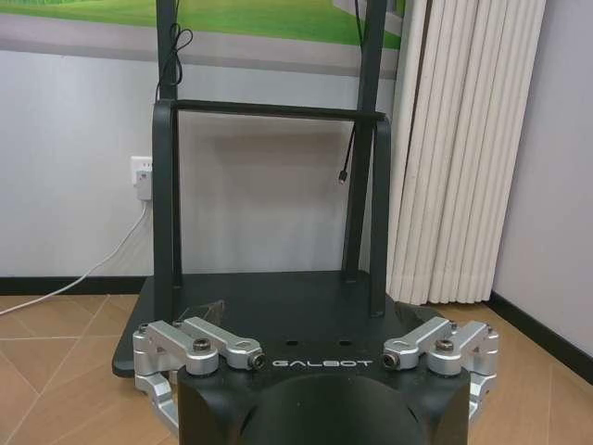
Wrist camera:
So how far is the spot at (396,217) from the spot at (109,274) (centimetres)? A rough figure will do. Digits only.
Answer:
88
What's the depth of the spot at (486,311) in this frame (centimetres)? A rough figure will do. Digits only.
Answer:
117
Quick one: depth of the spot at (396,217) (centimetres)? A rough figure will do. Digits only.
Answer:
105
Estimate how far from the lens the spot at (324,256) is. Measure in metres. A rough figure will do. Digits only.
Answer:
1.21
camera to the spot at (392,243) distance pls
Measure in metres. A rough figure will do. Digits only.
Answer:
1.07
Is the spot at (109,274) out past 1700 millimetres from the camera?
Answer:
no
